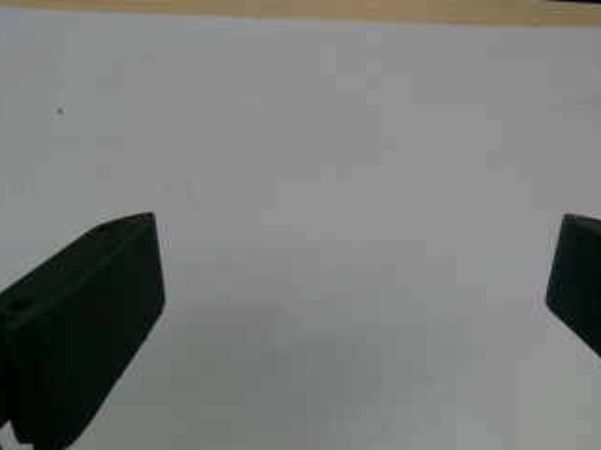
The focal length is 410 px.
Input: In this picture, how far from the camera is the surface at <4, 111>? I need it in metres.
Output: approximately 0.253 metres
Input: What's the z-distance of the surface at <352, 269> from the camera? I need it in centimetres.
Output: approximately 22.9 centimetres
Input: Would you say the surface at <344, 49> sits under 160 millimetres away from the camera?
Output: no
